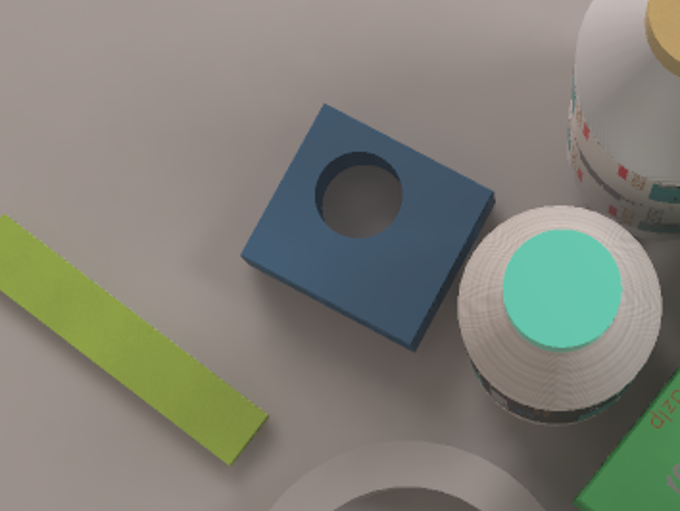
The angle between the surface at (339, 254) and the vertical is 90°.
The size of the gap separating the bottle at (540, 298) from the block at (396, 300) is 10 millimetres.
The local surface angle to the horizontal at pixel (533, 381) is 59°.
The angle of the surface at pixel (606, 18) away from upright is 30°.
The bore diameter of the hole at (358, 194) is 27 millimetres.
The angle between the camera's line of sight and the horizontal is 80°.
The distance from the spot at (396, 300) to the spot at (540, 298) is 113 millimetres.
